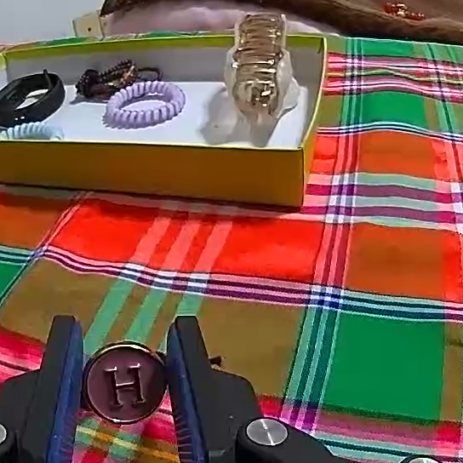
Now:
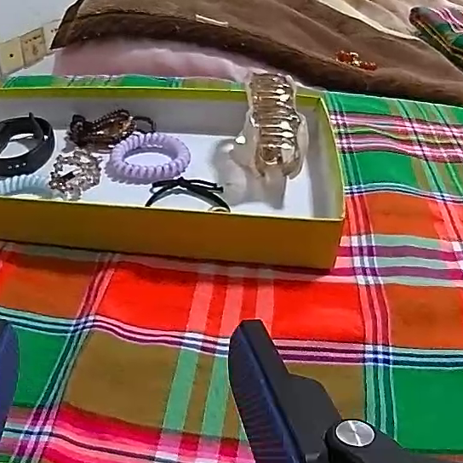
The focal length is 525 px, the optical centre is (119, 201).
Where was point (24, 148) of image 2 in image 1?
[34, 101]
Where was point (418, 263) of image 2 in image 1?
[403, 203]
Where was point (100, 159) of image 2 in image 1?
[102, 108]
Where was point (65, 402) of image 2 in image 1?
out of view
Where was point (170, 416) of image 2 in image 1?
[88, 341]
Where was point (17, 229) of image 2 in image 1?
[6, 171]
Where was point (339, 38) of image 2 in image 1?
out of view
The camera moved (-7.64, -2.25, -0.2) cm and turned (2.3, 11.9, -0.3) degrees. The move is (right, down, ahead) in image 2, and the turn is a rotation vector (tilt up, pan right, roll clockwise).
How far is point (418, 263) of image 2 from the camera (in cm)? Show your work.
Same point in image 1: (403, 203)
Lens distortion: too large to triangulate
Depth ≈ 25.3 cm
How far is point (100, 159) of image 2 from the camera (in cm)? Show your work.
Same point in image 1: (102, 108)
Lens distortion: small
With the camera's turn undone = (102, 108) rotated by (-2.3, -11.9, 0.3) degrees = (-9, 127)
Shift in x = -9 − 100 = -109 px
Pixels from centre = -9 − 119 = -128 px
Depth = (focal length × move right − pixels from centre × move ahead) / shift = (525 × (-7.64) − (-128) × (-0.2)) / (-109) = (-4011 − 25.6) / (-109) = -4036.6 / (-109) = 37.0 cm
